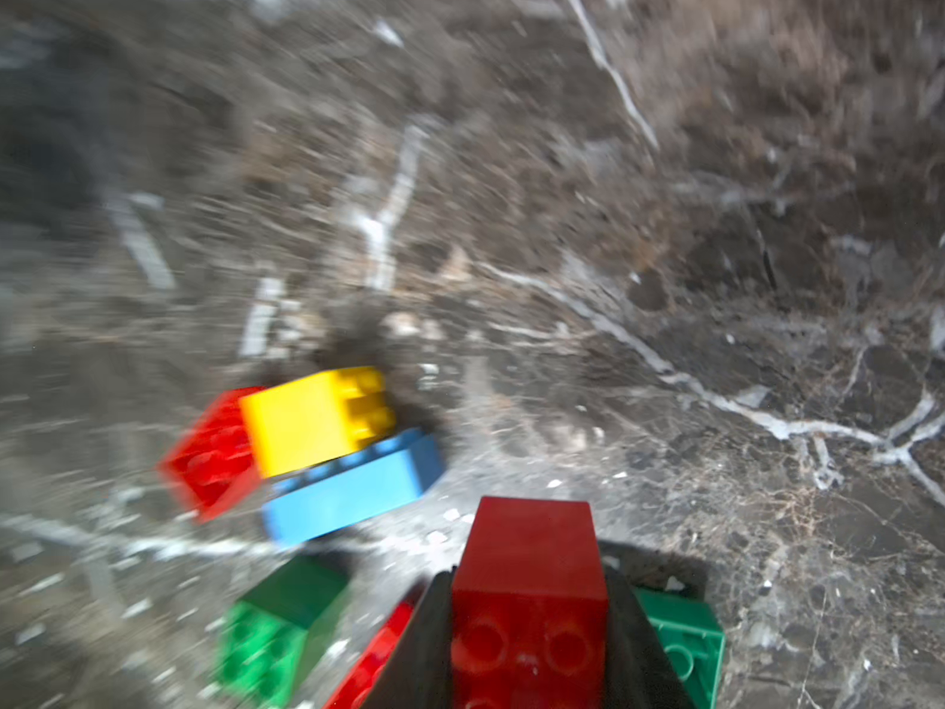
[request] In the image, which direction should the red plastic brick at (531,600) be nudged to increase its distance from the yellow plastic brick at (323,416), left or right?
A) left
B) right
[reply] B)
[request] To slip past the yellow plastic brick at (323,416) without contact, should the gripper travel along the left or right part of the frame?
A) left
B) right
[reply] B)
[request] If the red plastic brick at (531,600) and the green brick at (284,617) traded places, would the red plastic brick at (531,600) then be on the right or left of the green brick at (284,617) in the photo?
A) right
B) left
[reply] B)
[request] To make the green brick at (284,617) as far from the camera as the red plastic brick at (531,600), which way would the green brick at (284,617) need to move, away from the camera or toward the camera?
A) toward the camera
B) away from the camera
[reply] A)
